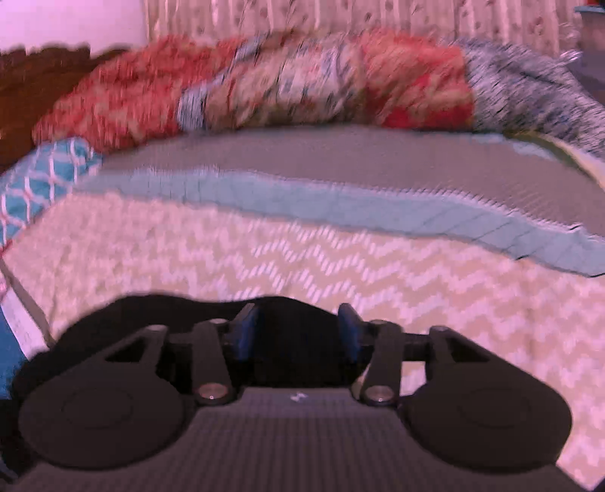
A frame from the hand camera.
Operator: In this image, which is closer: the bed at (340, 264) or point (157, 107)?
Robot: bed at (340, 264)
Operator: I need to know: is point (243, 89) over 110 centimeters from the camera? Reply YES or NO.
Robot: NO
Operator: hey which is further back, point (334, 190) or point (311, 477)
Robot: point (334, 190)
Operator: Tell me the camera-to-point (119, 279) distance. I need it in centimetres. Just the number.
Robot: 30.2
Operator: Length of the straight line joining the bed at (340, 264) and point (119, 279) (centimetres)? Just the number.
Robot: 26.6
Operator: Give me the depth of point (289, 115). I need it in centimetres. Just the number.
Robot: 57.0
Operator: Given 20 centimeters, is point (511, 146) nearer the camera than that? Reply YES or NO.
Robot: NO
